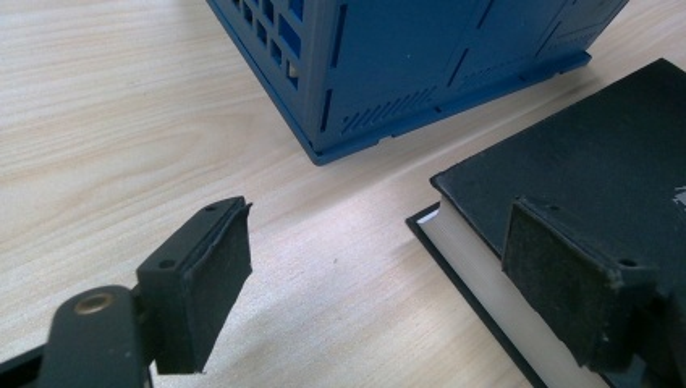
Report the point-to-point distance between the holder @ (x=402, y=59) and the black book @ (x=601, y=162). Measure in centimeters. Round it. Don't use digits. Answer: Ten centimetres
what depth is the black book @ (x=601, y=162) at
Measure in centimeters. Round it. Don't use digits. Answer: Sixteen centimetres
If you stretched a string from point (x=55, y=189) straight to point (x=599, y=327), how long would it be? Measure in centimeters. Round it. Don't use digits. Answer: Twenty centimetres
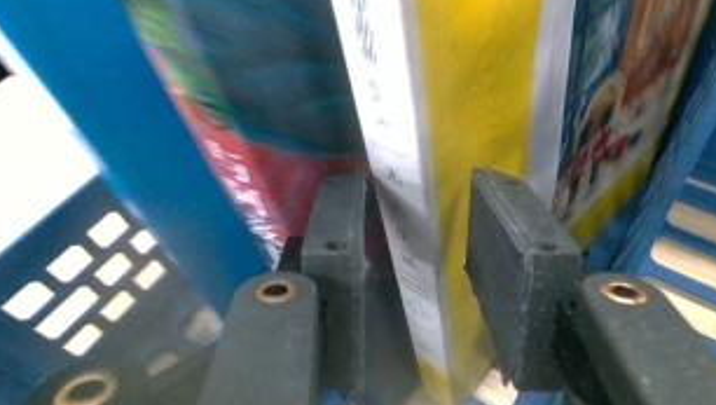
Report the point-to-point distance between point (x=263, y=104) and the yellow-covered book @ (x=476, y=52). Measure in centimeters. Round it. Don't use digits. Answer: Four centimetres
what depth is the yellow-covered book @ (x=476, y=52) at
Measure in centimeters. Round it. Don't use digits. Answer: Eight centimetres
If you stretched a string from point (x=300, y=342) straight to point (x=321, y=85), how long would it be? Measure in centimeters. Round it. Don't use digits. Answer: Four centimetres
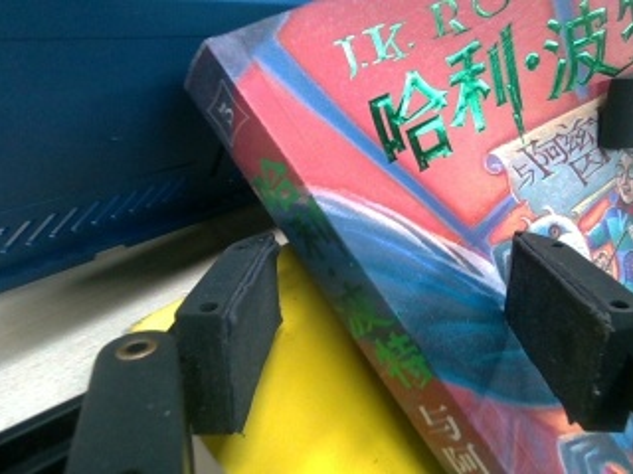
Report the point-to-point distance between point (x=192, y=50) and point (x=521, y=157). Measure in centimeters. Round it. Don't use digits. Answer: Ten centimetres
what depth is point (x=626, y=202) at
Measure in centimeters. Round it. Don't use digits. Answer: Fifteen centimetres
If you stretched a string from point (x=608, y=87) straight to point (x=327, y=166), how long would it be? Measure in centimeters. Round it. Don't use digits. Answer: Ten centimetres
